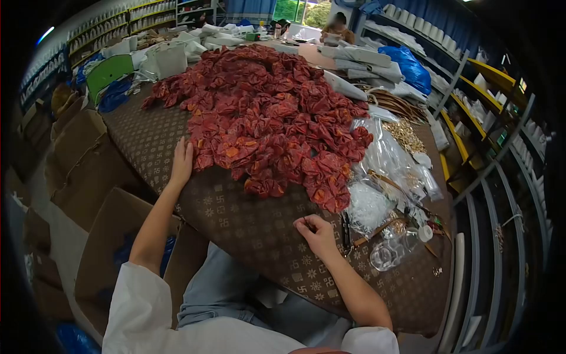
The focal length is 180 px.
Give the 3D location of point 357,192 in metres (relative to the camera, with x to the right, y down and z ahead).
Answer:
(0.210, 0.041, 0.475)

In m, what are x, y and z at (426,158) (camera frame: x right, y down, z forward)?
(0.714, -0.093, 0.682)

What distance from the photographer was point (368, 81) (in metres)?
1.104

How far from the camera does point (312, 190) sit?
463 mm

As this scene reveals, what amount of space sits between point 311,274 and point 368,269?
0.498 feet

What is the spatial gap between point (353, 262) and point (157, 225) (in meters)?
0.452

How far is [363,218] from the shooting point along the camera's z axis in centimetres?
44.4

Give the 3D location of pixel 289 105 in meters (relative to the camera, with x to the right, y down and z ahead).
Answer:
(0.022, -0.215, 0.515)

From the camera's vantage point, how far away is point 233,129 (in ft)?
1.674

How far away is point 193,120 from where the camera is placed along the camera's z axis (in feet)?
1.916

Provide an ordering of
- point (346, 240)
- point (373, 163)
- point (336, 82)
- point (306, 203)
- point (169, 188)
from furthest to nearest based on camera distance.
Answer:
point (336, 82) > point (373, 163) > point (306, 203) > point (346, 240) > point (169, 188)

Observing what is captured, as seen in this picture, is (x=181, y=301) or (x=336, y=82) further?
(x=336, y=82)

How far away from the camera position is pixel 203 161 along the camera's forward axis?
0.465m

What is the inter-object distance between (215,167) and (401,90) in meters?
1.300

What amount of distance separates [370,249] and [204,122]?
591 millimetres

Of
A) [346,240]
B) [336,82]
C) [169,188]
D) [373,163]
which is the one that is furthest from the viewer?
[336,82]

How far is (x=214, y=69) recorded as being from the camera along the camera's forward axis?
0.662m

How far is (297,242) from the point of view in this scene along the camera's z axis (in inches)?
15.90

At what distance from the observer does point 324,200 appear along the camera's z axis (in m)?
0.440

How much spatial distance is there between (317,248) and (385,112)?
843mm

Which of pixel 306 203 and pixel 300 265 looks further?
pixel 306 203

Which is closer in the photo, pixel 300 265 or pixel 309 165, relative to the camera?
pixel 300 265

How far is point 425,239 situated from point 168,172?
2.168 ft
